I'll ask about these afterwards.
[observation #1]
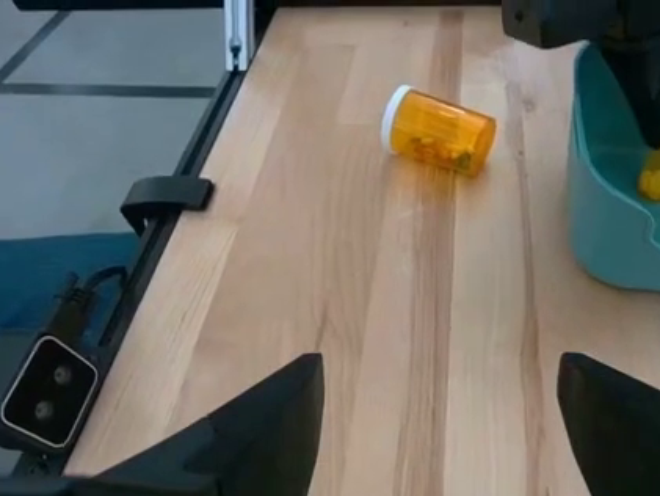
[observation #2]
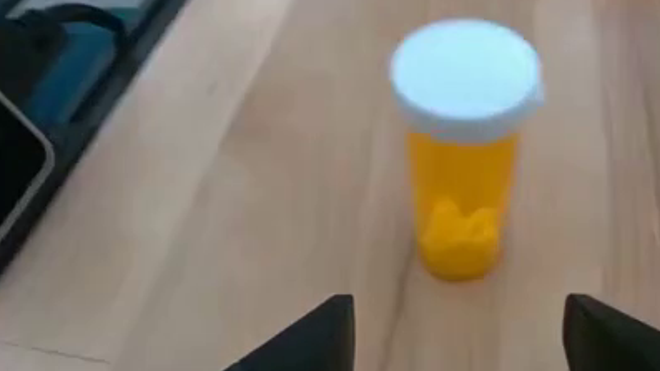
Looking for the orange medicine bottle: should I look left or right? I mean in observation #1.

right

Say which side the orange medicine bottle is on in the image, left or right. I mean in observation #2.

right

